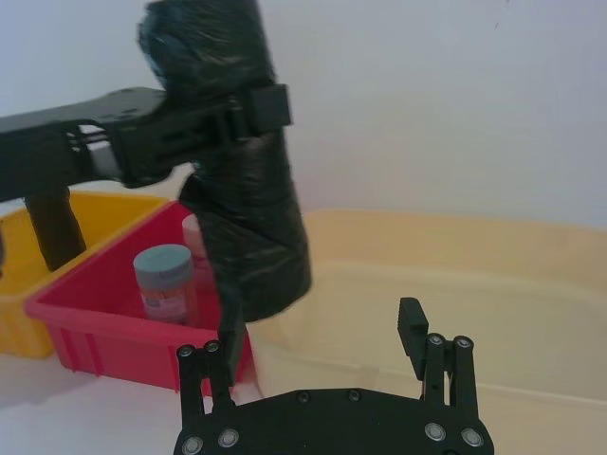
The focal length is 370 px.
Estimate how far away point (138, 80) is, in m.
0.514
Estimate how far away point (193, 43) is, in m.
0.147
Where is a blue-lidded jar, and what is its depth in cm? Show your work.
Location: (164, 279)
Endpoints: (138, 285), (192, 283)
Size in pixels = √((192 − 138)² + (285 − 283)²) = 54 px
Actual size ≈ 4.5 cm
Distance = focal length × actual size / size in pixels = 370 × 4.5 / 54 = 30.8 cm
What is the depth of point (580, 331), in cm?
35.9
